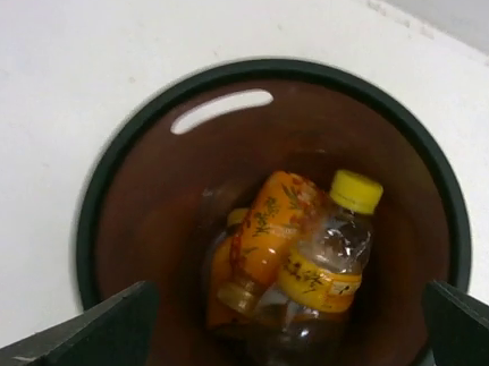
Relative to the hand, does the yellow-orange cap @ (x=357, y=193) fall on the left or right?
right

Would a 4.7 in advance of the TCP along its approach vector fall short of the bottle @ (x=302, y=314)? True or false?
false

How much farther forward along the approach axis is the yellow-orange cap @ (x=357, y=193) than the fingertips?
0.128 m

